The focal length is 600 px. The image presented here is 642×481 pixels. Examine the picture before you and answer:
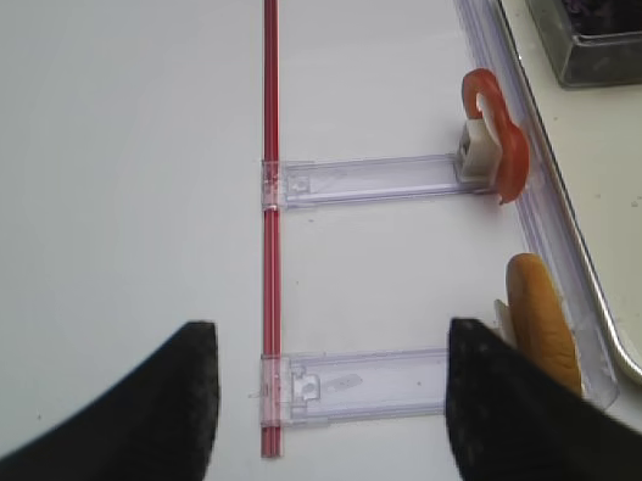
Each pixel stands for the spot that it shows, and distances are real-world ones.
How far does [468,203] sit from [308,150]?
4.63 inches

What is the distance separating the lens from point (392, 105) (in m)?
0.441

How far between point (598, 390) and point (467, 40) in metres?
0.285

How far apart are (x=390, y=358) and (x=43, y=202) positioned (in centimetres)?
25.8

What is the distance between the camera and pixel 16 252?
39.3 centimetres

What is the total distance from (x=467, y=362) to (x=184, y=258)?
30.0 cm

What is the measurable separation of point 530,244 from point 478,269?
39mm

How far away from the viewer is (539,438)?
0.075 metres

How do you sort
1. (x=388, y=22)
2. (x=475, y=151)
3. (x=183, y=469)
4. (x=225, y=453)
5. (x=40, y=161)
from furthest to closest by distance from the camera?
(x=388, y=22), (x=40, y=161), (x=475, y=151), (x=225, y=453), (x=183, y=469)

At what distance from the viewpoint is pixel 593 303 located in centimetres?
34.1

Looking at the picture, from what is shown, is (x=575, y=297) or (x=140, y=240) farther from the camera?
(x=140, y=240)

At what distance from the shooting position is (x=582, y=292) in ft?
1.150

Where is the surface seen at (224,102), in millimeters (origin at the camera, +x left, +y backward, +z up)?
(73, -453, 105)

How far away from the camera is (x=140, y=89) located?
465 millimetres

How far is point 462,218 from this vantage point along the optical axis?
38.6cm

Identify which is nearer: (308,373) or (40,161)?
(308,373)

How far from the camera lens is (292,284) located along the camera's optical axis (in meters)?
0.368

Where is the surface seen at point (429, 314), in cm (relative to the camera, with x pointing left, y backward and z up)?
(-6.4, -35.3, -4.4)

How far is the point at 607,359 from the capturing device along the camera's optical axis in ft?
1.075

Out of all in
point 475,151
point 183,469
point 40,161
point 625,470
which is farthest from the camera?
point 40,161

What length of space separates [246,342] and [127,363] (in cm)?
6.9

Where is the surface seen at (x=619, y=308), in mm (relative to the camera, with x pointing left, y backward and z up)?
(-172, -346, -39)

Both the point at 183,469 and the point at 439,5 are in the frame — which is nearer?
the point at 183,469
